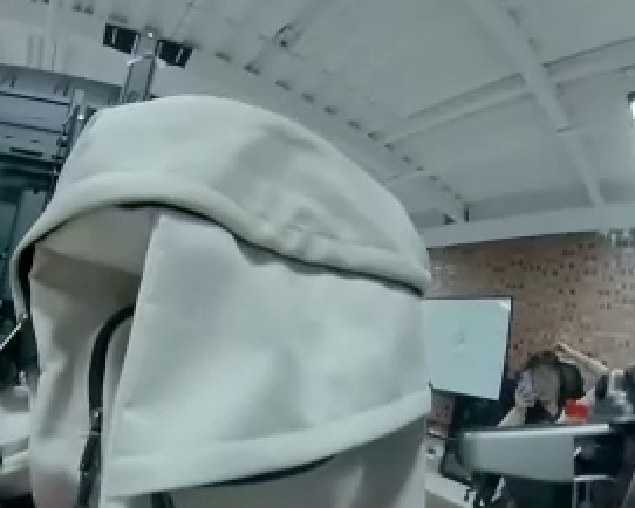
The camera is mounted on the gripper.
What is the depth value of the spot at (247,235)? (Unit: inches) approx. 9.0 in
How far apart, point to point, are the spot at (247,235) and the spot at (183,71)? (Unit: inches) approx. 107.0 in
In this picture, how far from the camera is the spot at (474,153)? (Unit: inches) approx. 143.4 in
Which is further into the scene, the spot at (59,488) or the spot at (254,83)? the spot at (254,83)
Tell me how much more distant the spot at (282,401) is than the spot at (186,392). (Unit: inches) approx. 1.0 in
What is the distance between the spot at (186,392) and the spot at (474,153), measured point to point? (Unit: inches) approx. 156.6 in
